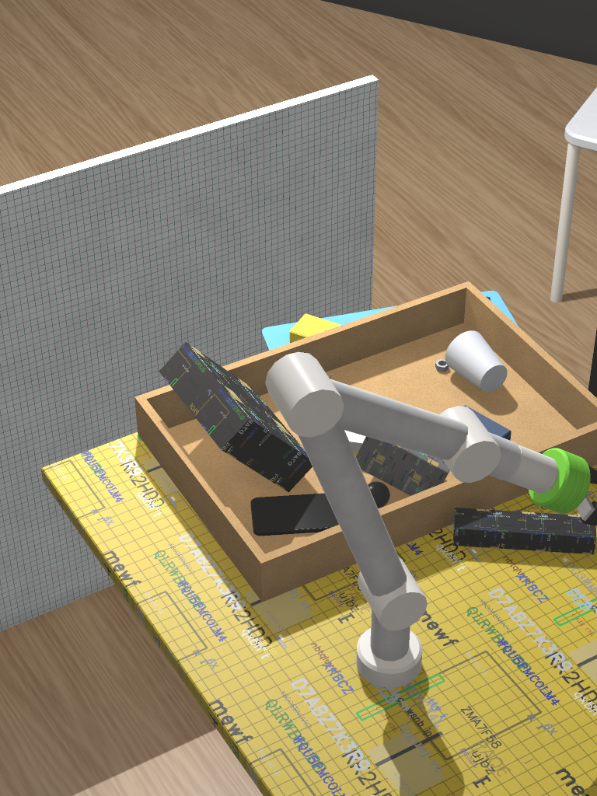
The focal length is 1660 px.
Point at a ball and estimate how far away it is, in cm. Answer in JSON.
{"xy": [379, 493], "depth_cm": 238.0}
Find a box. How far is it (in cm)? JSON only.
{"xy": [236, 417], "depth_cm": 231.7}
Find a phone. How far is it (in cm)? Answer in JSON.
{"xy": [291, 514], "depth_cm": 238.4}
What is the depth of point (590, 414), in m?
2.49
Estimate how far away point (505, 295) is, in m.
3.97
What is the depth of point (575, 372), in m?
3.74
